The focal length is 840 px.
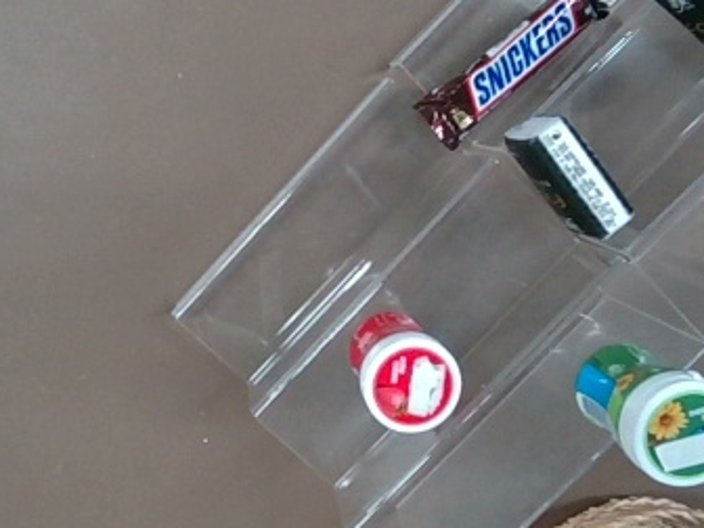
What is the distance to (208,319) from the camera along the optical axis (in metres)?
0.593

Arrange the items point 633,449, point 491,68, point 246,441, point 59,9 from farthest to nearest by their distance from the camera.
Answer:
point 246,441, point 59,9, point 491,68, point 633,449

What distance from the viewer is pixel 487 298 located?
23.94 inches

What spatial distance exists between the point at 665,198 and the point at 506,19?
162 mm

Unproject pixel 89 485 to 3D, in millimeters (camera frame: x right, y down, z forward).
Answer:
(-196, 165, 604)

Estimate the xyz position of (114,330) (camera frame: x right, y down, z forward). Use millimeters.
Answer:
(-172, 48, 589)

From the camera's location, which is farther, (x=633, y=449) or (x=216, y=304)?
(x=216, y=304)

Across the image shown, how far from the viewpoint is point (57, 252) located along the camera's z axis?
0.577 metres

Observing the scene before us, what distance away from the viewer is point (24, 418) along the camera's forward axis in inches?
23.32

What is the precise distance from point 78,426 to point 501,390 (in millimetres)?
305

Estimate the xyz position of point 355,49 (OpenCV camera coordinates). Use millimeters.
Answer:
(2, -148, 575)

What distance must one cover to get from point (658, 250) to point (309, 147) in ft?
0.778

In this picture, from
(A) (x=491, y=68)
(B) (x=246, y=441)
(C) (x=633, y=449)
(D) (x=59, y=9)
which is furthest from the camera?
(B) (x=246, y=441)

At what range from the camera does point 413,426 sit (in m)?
0.414

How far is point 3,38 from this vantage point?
0.554 meters

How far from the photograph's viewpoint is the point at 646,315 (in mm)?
556

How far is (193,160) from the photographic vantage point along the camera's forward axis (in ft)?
1.893

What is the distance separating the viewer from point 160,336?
593 mm

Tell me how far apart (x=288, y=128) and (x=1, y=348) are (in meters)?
0.262

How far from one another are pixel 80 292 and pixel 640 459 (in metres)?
0.381

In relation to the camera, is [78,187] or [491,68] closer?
[491,68]

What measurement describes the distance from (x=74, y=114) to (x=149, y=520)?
0.304 metres
